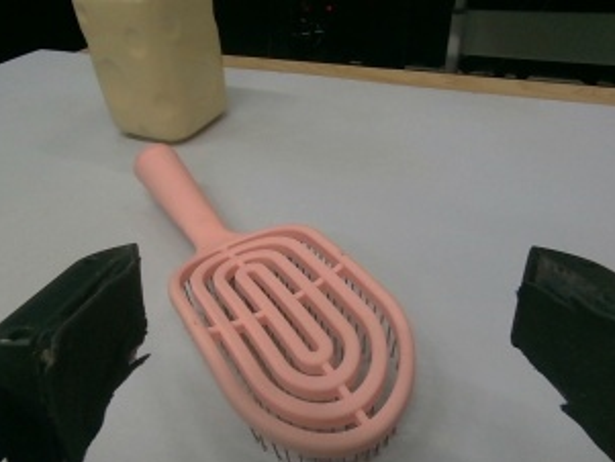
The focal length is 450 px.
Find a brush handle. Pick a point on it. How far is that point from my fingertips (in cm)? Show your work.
Where the fingertips would meet: at (318, 270), depth ≈ 11.2 cm
Brush handle: at (162, 172), depth ≈ 26.8 cm
Forward = object depth - fingertip depth = 26.8 - 11.2 = 15.6 cm
Right of the fingertips ≈ -8.2 cm
Down from the fingertips ≈ -5.0 cm
Straight-line distance = √(forward² + right² + down²) = √(15.6² + (-8.2)² + (-5.0)²) = 18.3 cm
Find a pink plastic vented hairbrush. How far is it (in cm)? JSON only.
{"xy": [297, 324], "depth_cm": 16.8}
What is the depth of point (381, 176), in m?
0.30
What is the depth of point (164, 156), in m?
0.28
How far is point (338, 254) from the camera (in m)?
0.19
